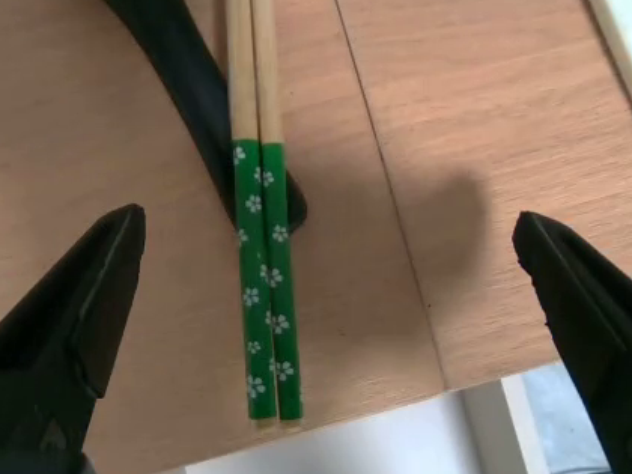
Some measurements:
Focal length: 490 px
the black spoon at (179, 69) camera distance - 167 mm
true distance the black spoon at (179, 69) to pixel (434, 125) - 91 mm
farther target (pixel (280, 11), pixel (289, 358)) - pixel (280, 11)
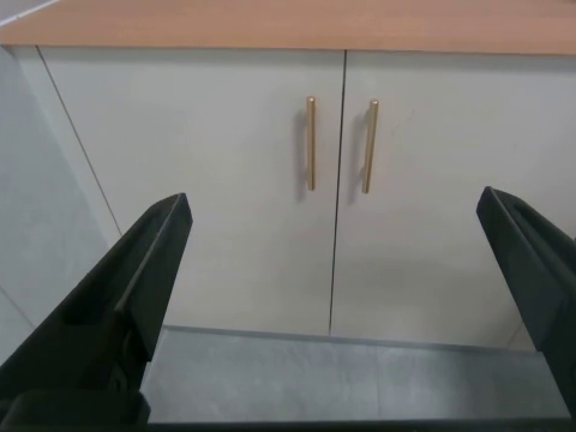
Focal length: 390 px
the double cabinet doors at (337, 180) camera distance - 589 mm
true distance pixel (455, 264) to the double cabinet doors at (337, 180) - 280 mm
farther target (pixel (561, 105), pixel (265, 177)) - pixel (265, 177)
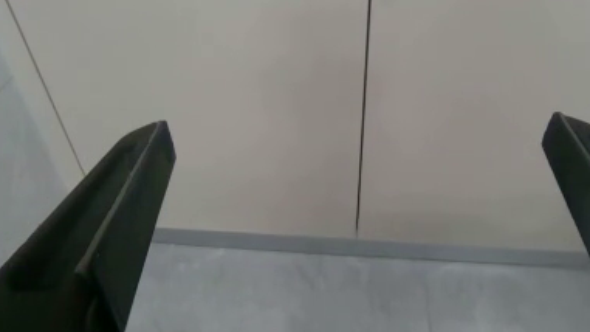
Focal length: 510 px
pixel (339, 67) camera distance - 558 mm
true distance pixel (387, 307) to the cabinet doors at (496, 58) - 434 mm
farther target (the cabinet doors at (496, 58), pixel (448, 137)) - pixel (448, 137)
